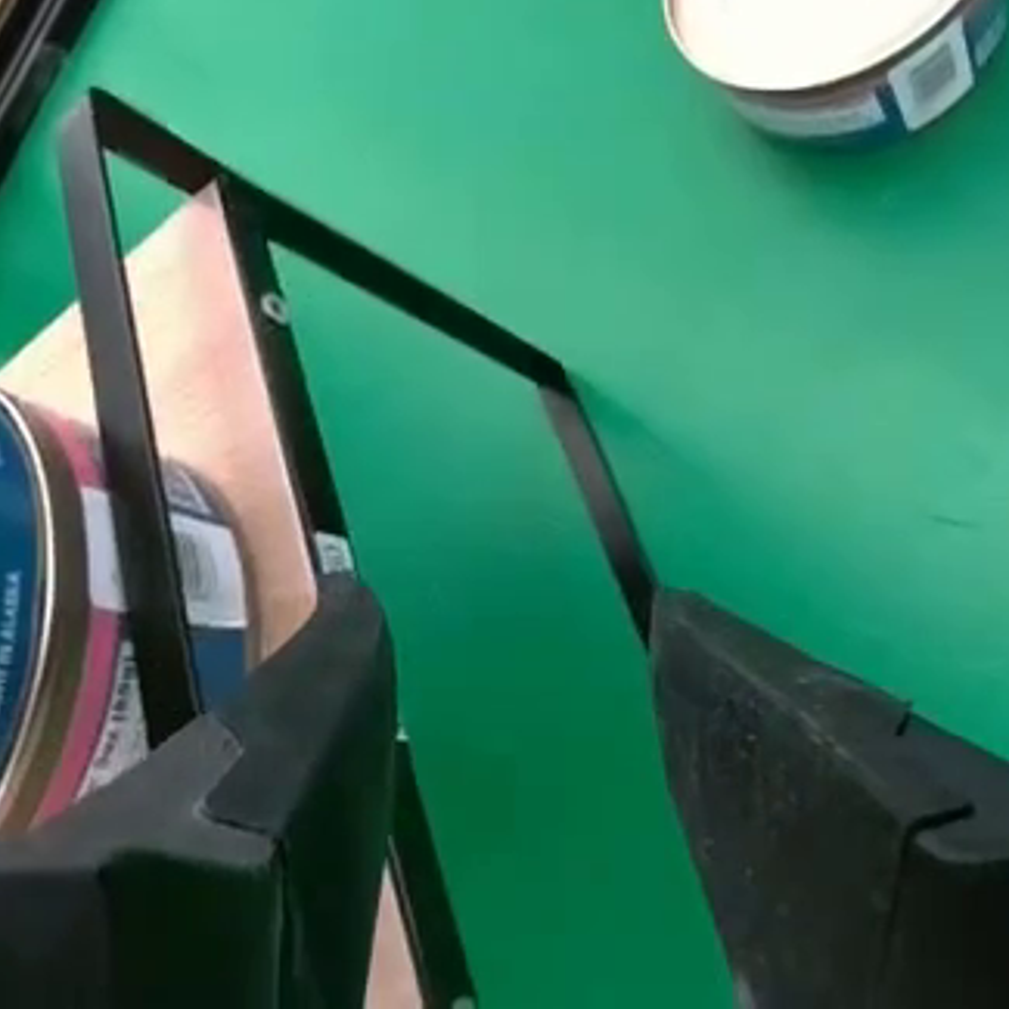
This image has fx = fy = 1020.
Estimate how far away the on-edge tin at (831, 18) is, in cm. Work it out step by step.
True size ≈ 8.5 cm
Opposite edges: (665, 18), (1004, 18)
Apparent size = 1004 - 665 = 339 px
Distance from the camera = focal length · true size / apparent size = 1020 · 8.5 / 339 = 25.6 cm
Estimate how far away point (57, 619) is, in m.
0.134
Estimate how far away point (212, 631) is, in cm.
15.9
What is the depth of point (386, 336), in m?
0.378
